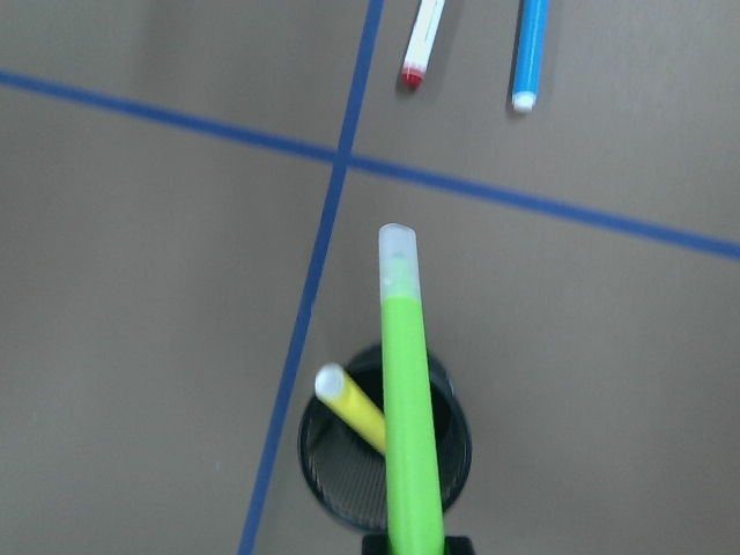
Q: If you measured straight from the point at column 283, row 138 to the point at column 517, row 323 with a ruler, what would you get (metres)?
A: Roughly 0.213 m
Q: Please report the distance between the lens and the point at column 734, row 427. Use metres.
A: Roughly 0.340 m
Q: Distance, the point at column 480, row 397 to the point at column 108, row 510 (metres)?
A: Roughly 0.276 m
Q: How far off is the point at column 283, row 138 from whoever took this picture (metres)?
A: Roughly 0.392 m
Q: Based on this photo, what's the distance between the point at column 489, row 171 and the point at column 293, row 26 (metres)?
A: Roughly 0.184 m
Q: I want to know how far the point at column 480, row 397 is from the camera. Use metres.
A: Roughly 0.360 m
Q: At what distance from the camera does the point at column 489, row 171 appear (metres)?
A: Roughly 0.373 m
